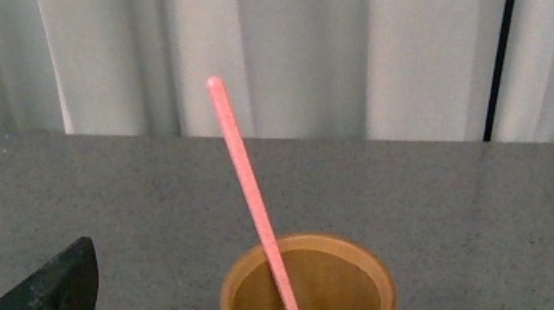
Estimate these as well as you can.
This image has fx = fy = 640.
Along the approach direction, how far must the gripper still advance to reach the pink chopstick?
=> 0.19 metres.
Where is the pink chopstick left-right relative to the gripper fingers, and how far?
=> It comes to 0.04 metres to the left.
